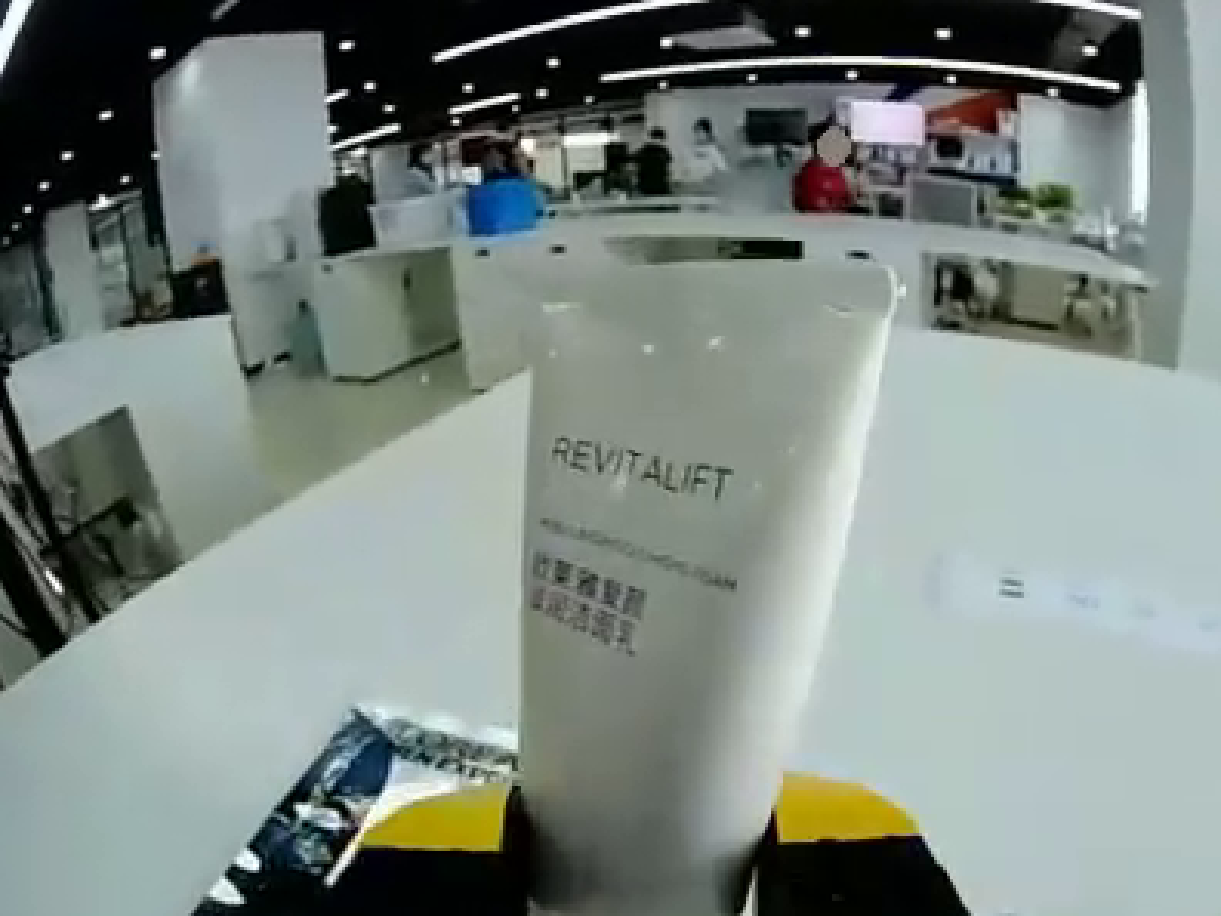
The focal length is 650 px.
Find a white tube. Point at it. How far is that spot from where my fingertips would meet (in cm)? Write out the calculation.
Where the fingertips would meet: pixel (694, 765), depth ≈ 12.8 cm
White tube: pixel (701, 390), depth ≈ 7.3 cm
Ahead = object depth - fingertip depth = 7.3 - 12.8 = -5.5 cm
Right of the fingertips ≈ -0.4 cm
Down from the fingertips ≈ -6.8 cm
Total distance = √(ahead² + right² + down²) = √((-5.5)² + (-0.4)² + (-6.8)²) = 8.8 cm
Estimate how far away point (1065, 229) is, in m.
3.649
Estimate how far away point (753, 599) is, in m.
0.072
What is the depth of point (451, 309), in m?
3.681
